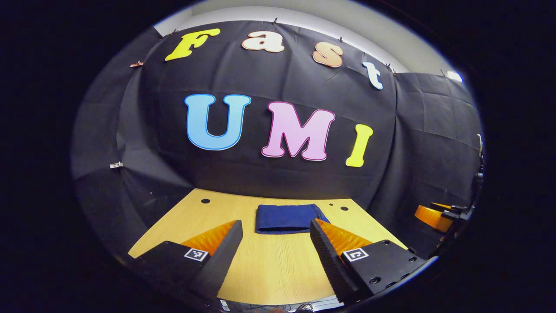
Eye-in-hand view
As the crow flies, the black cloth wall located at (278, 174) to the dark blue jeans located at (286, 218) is 28 cm.
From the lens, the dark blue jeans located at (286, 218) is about 64 cm away.
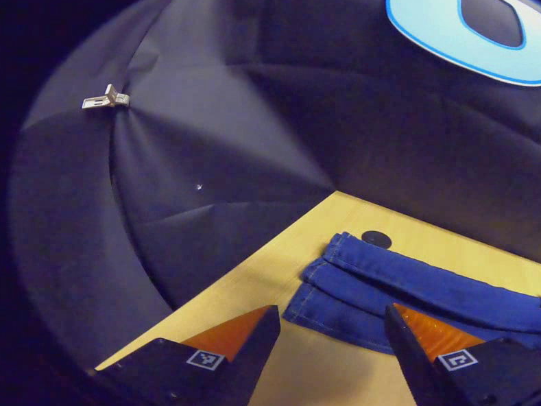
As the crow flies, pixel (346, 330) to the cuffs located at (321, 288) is 7 cm.
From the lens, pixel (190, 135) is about 45 cm away.
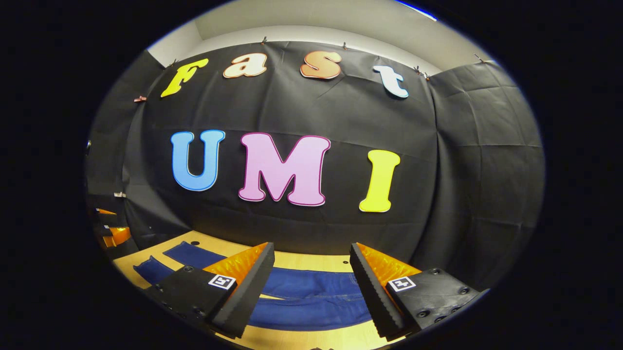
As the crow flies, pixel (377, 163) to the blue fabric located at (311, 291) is 64 cm.
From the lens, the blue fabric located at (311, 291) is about 41 cm away.
